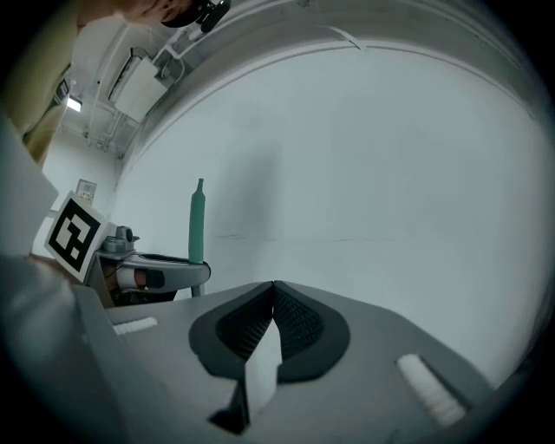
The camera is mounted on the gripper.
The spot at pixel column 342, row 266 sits 25.3 centimetres from the camera.
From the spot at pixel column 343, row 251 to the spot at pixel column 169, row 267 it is 29.3 centimetres.
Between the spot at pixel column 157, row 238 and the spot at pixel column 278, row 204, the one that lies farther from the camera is the spot at pixel column 157, row 238.
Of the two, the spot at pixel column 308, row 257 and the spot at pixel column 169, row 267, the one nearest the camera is the spot at pixel column 169, row 267.
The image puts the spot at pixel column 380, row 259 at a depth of 22.6 centimetres.
